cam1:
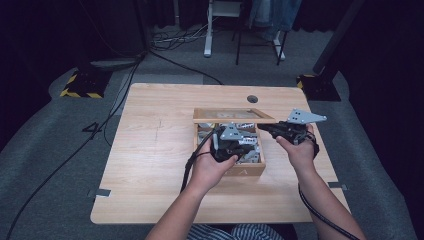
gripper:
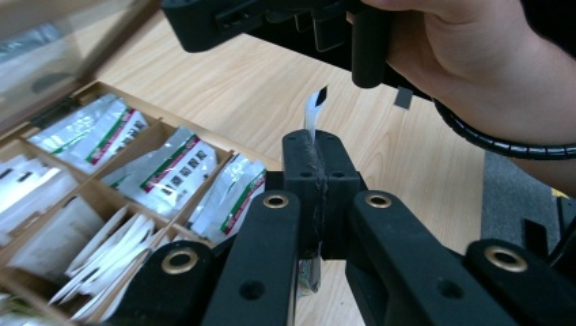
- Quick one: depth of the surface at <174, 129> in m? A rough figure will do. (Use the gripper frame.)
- 0.24 m
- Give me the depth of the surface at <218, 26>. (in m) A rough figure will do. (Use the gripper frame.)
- 0.14 m
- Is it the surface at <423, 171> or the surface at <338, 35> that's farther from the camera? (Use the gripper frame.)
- the surface at <423, 171>
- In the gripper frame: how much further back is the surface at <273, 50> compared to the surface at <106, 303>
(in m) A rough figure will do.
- 0.31 m
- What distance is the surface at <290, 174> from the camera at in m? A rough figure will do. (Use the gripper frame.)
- 0.09 m
